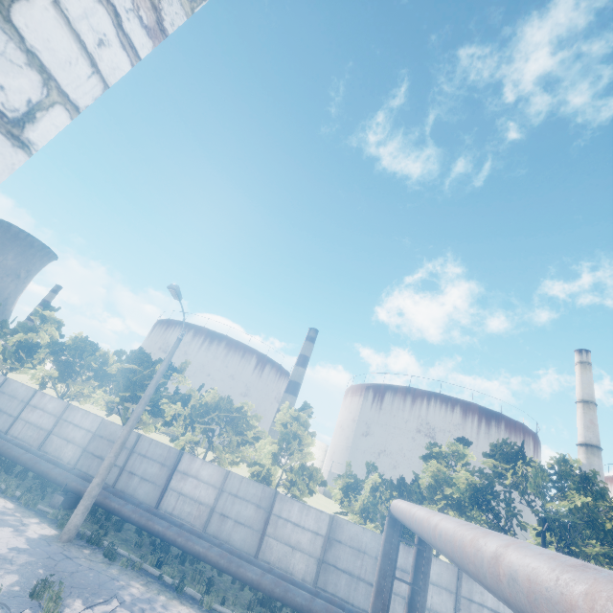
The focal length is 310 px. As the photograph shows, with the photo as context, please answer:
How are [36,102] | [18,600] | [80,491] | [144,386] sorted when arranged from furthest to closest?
[144,386] > [80,491] > [18,600] > [36,102]

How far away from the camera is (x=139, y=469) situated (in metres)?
16.9

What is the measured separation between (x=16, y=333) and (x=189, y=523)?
27238mm

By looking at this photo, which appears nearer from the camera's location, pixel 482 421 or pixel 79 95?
pixel 79 95

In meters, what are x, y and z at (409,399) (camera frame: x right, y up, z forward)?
(25.85, -23.44, 76.94)

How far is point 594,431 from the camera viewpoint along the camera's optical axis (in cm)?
6562

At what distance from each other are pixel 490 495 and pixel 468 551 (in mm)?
15009

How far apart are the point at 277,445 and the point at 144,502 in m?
7.59

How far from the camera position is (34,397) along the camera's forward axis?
65.8ft

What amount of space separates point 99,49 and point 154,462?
65.4 ft

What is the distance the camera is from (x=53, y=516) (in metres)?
12.8

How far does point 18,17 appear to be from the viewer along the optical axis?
41.2 inches

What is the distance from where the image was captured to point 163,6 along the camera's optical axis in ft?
5.05

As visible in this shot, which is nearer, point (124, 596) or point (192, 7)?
point (192, 7)

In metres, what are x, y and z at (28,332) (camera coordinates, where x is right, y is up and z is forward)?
(-27.06, -2.56, 29.81)

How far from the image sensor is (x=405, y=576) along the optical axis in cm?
1345

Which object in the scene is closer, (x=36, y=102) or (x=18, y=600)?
(x=36, y=102)

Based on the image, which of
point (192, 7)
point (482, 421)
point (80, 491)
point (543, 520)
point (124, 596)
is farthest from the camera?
point (482, 421)

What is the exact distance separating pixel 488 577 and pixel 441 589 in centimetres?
1440

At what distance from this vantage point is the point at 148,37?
1505 mm

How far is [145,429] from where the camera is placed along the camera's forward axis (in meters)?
21.2

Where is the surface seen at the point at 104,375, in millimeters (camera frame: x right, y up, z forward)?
(-14390, -4956, 21875)

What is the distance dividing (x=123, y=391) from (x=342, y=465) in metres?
72.3
